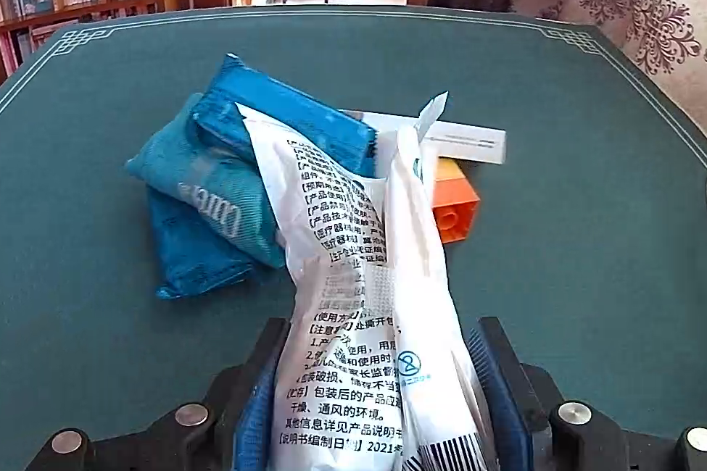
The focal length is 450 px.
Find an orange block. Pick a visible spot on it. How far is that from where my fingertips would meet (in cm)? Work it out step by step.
Where the fingertips would meet: at (385, 328), depth: about 13.1 cm
Orange block: at (454, 197), depth: about 23.4 cm
Forward = object depth - fingertip depth = 23.4 - 13.1 = 10.3 cm
Right of the fingertips: about 3.6 cm
Down from the fingertips: about -4.2 cm
Straight-line distance = sqrt(forward^2 + right^2 + down^2) = sqrt(10.3^2 + 3.6^2 + (-4.2)^2) = 11.7 cm
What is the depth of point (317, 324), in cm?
9.5
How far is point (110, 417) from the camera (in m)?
0.15
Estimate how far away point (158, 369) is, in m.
0.18
